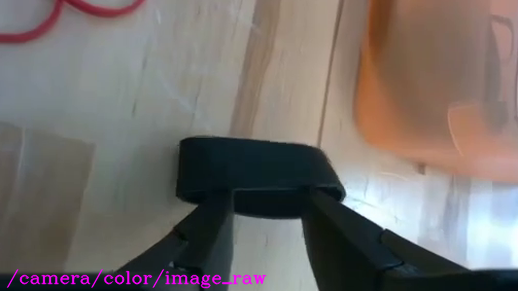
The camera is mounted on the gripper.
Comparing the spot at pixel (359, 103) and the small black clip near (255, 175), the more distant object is the spot at pixel (359, 103).
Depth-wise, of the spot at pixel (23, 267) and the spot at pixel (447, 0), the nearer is the spot at pixel (23, 267).
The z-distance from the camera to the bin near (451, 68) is 12.5 centimeters.
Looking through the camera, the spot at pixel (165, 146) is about 10.9 centimeters away.
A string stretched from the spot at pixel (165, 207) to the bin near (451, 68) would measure 11.3 centimeters.
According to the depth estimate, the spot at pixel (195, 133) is 11.6 centimeters from the camera.
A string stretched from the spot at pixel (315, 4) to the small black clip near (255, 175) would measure 8.9 centimeters.
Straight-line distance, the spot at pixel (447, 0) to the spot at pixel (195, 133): 10.9 centimeters.
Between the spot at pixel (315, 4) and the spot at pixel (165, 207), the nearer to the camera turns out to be the spot at pixel (165, 207).
